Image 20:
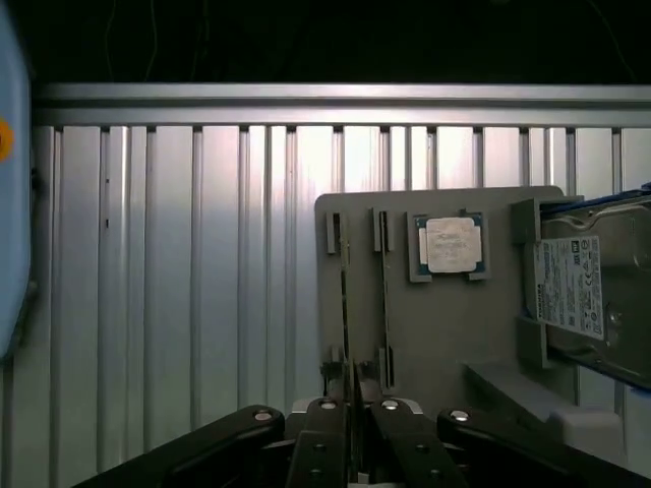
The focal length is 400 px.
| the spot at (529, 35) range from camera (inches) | 44.8 |
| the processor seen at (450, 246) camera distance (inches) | 12.5 |
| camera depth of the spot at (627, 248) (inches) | 8.4 |
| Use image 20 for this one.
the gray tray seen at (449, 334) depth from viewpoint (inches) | 12.9 |
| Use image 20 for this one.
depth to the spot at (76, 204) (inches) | 13.3 |
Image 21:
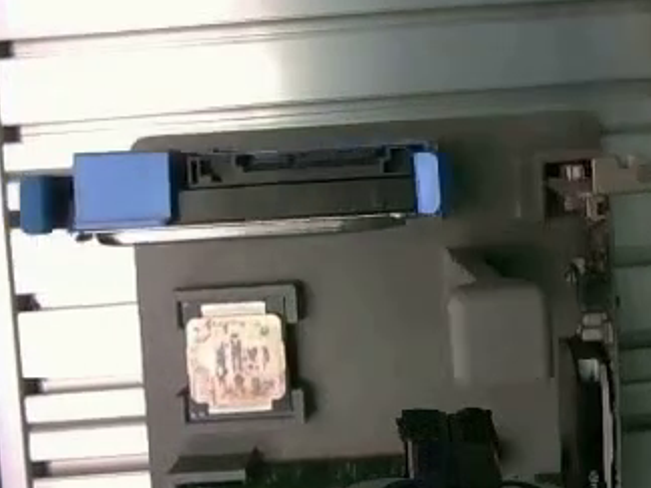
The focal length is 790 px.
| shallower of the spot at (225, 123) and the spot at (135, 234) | spot at (135, 234) |
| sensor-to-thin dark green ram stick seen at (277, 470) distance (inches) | 14.4 |
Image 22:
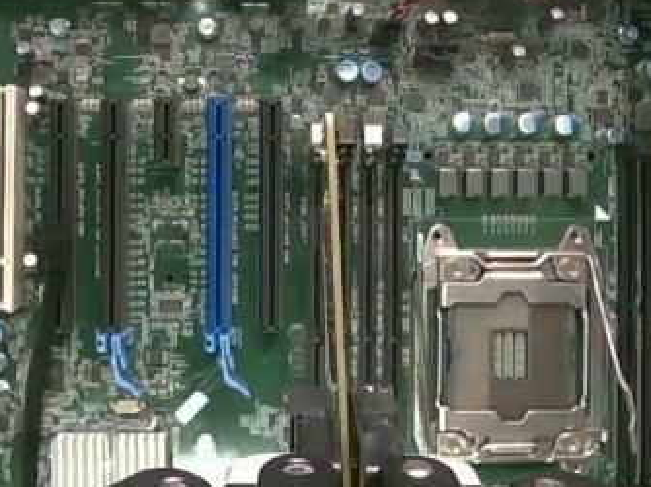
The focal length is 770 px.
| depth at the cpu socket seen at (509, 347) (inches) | 12.5 |
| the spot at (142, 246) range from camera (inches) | 12.0 |
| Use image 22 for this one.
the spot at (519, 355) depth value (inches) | 12.5 |
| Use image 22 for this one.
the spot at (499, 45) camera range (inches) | 12.2 |
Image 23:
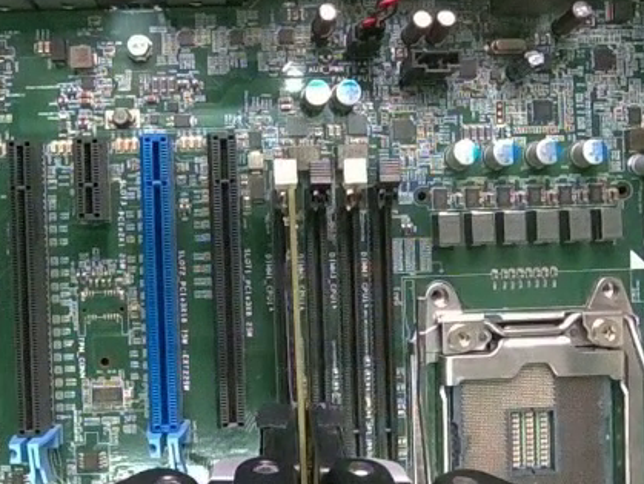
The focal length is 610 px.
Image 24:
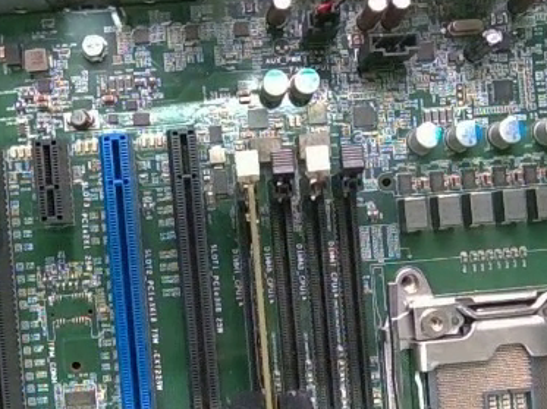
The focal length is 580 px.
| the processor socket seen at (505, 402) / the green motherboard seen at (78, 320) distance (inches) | 5.5 |
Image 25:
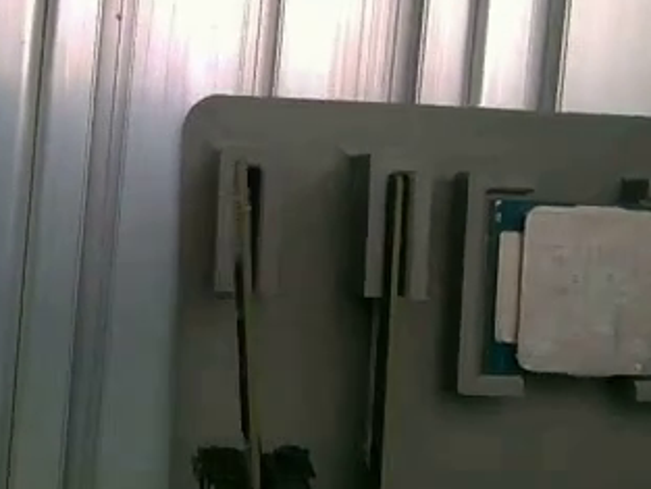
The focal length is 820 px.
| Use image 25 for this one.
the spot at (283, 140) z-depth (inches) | 8.7 |
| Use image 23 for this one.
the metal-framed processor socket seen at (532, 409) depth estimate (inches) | 8.0 |
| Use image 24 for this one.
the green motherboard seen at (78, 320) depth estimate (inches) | 7.0 |
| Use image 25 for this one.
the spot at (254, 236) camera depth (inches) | 7.9 |
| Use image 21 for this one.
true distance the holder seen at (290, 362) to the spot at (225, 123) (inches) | 4.5 |
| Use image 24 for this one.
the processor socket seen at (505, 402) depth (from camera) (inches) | 7.3 |
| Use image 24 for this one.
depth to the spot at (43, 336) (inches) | 6.9 |
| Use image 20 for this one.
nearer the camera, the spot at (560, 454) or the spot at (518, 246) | spot at (560, 454) |
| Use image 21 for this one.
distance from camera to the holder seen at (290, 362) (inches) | 14.6 |
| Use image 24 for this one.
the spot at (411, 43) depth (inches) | 7.3 |
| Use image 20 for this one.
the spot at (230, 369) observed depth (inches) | 13.0 |
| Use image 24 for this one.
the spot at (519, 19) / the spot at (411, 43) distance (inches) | 1.6 |
